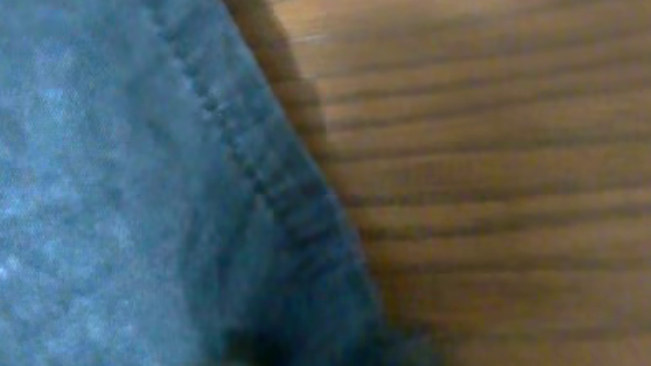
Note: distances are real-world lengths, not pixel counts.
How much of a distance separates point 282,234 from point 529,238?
0.045m

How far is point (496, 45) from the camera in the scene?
0.091m

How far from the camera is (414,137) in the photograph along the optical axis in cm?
9.5

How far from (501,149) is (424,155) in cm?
1.3

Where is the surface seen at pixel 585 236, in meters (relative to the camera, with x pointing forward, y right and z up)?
(0.089, 0.044, -0.009)

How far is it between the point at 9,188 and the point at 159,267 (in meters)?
0.041

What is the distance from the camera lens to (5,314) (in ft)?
0.398

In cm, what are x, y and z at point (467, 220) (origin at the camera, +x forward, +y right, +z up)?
(9.4, 2.5, -0.6)

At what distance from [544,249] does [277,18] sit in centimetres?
6.3

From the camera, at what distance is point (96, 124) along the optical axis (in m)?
0.113

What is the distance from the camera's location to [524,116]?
9.1 centimetres

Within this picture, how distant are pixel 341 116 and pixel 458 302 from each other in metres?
0.039

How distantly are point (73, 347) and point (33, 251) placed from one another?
23mm

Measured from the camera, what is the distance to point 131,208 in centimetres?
11.2

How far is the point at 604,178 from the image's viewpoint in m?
0.088

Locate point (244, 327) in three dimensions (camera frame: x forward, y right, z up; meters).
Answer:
(0.104, -0.016, -0.028)

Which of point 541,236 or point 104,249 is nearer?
point 541,236

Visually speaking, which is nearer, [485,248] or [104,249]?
[485,248]

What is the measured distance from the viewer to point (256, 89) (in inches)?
4.06

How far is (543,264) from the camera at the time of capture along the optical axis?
0.091 meters
